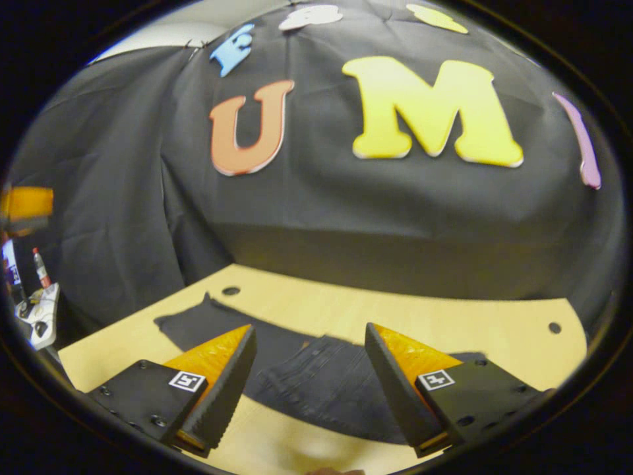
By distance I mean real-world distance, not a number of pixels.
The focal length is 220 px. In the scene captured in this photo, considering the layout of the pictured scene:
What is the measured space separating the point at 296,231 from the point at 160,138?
737mm

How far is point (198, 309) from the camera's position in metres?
0.444

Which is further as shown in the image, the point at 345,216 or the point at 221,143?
the point at 221,143

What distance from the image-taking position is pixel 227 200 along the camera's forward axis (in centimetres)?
62.2

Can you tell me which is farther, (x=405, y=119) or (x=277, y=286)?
(x=277, y=286)

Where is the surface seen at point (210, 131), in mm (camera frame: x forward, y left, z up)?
(591, 368, 427)

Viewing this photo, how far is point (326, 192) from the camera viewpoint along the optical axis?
48.3 cm

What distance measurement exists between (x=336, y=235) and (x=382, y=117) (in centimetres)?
33.3

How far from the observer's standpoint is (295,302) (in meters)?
0.511

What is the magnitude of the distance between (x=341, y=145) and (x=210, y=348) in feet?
1.574

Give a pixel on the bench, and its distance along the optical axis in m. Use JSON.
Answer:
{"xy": [415, 316], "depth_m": 0.428}

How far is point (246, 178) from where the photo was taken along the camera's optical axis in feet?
1.886

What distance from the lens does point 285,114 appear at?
480mm

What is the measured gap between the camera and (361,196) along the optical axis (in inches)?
17.93

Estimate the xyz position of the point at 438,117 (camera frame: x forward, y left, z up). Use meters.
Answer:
(0.324, -0.261, 0.291)

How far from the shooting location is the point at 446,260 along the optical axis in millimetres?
426

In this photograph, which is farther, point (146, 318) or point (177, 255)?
point (177, 255)

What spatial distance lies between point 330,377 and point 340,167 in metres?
0.467
